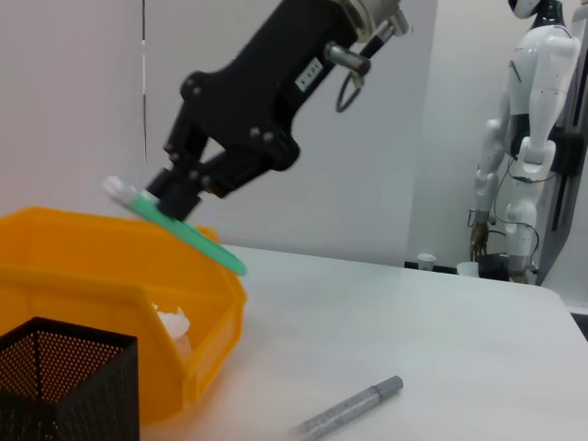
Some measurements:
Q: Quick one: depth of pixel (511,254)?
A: 71.3 in
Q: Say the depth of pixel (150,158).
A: 33.5 in
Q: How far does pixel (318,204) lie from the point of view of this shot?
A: 32.3 in
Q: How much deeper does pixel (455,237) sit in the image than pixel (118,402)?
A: 90.9 in
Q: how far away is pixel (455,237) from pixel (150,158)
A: 80.0 in
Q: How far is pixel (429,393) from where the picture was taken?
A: 19.1 in
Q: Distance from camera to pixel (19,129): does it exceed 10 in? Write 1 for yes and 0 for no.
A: 1
